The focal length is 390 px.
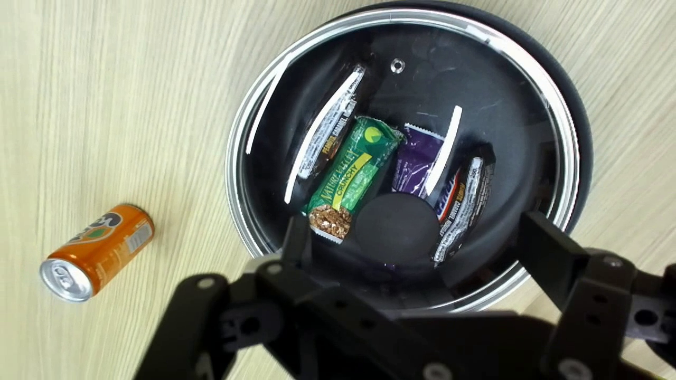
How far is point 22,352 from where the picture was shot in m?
0.621

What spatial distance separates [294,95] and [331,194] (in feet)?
0.317

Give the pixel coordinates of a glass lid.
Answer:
[448, 69]

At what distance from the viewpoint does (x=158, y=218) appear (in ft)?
1.475

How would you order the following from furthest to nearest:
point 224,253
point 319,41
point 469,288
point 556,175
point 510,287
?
point 224,253 > point 469,288 > point 510,287 > point 556,175 > point 319,41

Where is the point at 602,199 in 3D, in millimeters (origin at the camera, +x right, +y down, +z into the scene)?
(241, 13, 356)

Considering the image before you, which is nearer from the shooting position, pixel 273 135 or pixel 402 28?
pixel 402 28

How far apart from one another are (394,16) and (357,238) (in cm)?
14.9

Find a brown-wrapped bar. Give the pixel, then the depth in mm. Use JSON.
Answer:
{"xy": [332, 130], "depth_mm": 337}

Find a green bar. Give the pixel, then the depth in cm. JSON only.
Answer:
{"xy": [355, 169], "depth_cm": 34.7}

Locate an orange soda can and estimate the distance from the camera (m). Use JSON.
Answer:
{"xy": [101, 253], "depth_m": 0.381}

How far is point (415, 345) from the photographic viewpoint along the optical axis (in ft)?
0.247

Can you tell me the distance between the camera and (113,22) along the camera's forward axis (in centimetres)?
35.3

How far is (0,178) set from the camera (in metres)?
0.460

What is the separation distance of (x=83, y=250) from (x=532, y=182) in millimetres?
425

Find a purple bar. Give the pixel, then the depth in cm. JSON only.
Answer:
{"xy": [417, 156], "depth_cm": 33.4}

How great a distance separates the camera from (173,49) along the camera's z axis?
35.6 centimetres

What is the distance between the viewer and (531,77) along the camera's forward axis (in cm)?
26.8

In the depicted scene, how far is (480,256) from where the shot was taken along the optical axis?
14.87 inches

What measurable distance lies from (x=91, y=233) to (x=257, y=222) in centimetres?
18.5

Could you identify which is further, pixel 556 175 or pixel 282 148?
pixel 282 148

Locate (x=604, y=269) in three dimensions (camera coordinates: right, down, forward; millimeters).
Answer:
(73, 24, 107)
